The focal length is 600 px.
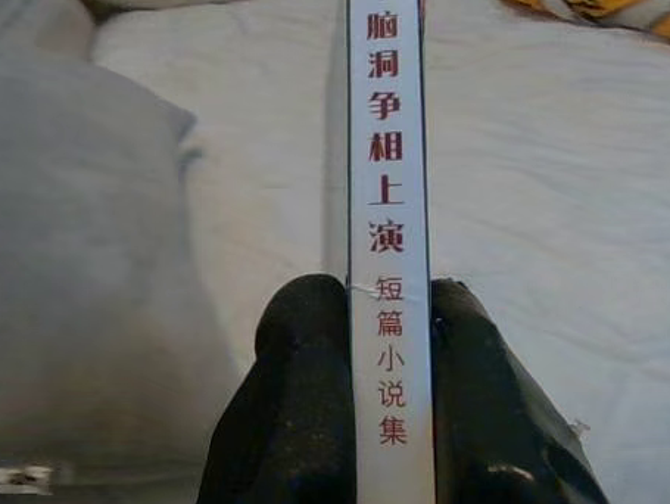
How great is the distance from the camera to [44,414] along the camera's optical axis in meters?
0.26

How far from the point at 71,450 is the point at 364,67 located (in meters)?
0.24

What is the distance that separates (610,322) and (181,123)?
16.00 inches

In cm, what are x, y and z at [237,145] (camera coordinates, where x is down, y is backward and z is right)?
(-11.5, -65.1, -10.5)

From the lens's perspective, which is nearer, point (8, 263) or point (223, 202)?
point (8, 263)

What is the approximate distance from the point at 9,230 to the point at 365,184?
262 mm

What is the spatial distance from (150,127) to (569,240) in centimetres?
34.3

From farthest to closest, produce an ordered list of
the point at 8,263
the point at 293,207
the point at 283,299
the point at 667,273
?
the point at 293,207
the point at 667,273
the point at 8,263
the point at 283,299

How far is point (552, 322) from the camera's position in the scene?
16.15 inches

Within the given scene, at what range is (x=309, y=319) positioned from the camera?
0.08 m

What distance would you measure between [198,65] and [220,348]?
65.1 cm

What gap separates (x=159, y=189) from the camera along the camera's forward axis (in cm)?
39.9

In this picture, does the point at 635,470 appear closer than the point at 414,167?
No

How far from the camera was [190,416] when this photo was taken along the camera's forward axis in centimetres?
28.9

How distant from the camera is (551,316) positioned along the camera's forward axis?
0.41 meters

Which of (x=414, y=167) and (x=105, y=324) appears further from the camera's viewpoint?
(x=105, y=324)

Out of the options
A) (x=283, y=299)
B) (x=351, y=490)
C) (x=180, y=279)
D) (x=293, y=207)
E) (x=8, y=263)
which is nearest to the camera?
(x=351, y=490)

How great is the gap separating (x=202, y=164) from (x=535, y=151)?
13.21 inches

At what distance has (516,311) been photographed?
419 millimetres

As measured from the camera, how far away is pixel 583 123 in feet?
2.09

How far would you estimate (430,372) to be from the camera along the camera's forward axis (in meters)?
0.07

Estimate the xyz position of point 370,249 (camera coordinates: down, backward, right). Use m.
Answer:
(0.000, -0.079, 0.005)

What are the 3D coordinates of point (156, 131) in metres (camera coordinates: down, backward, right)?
(-0.096, -0.481, -0.143)
